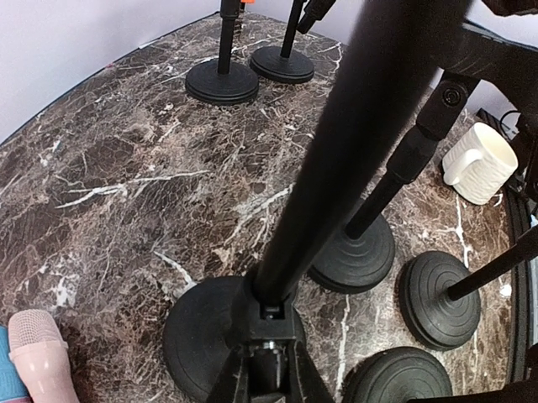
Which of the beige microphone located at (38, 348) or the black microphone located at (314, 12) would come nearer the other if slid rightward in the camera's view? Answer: the beige microphone
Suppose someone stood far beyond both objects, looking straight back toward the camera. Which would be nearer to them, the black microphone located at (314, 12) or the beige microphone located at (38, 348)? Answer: the black microphone
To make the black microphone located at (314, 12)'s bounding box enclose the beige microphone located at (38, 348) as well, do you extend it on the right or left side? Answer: left
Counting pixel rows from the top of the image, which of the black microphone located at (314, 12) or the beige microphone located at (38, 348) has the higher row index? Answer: the beige microphone
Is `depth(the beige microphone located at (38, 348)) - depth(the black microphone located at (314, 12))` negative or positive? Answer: negative
